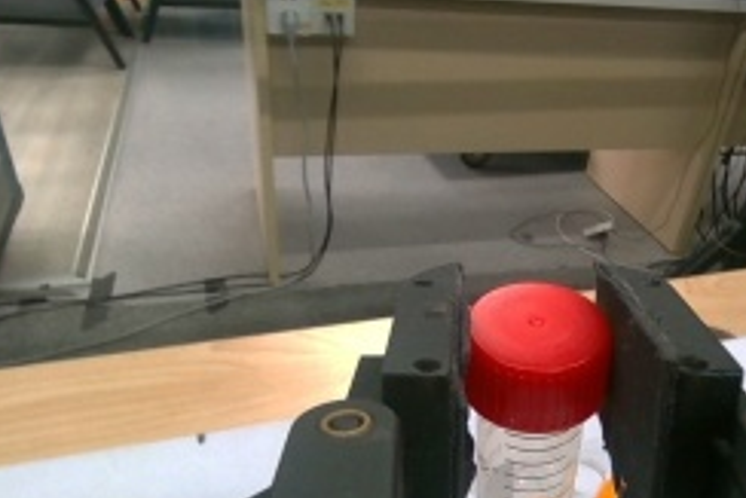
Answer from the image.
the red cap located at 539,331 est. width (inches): 0.8
